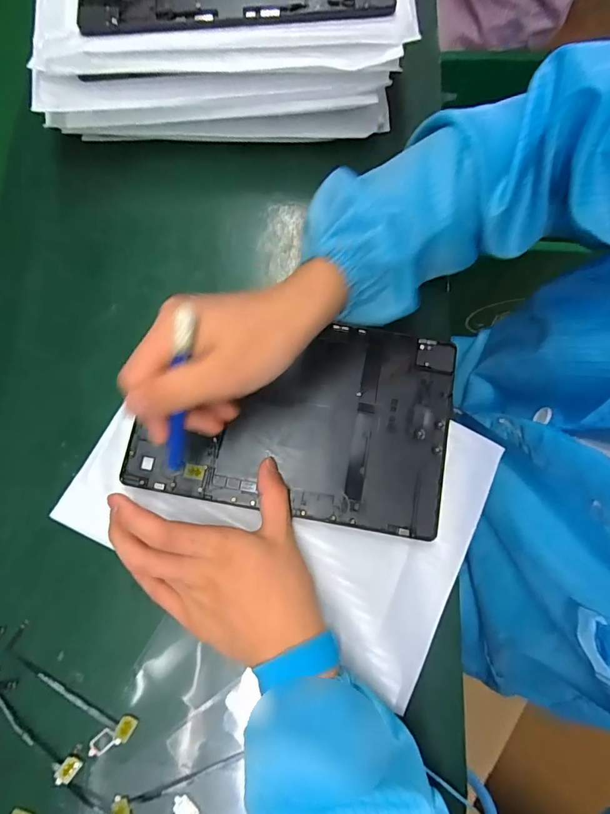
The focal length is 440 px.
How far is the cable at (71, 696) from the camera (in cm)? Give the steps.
Edge pixels: (12, 634), (131, 736)
Real size ≈ 10.6 cm
Size in the image = √((131 − 12)² + (736 − 634)²) = 157 px
Depth = focal length × real size ÷ size in the image = 440 × 10.6 ÷ 157 = 29.7 cm
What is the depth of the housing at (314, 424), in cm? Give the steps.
Edge pixels: (132, 426), (441, 480)
Real size ≈ 24.4 cm
Size in the image = √((441 − 132)² + (480 − 426)²) = 314 px
Depth = focal length × real size ÷ size in the image = 440 × 24.4 ÷ 314 = 34.2 cm
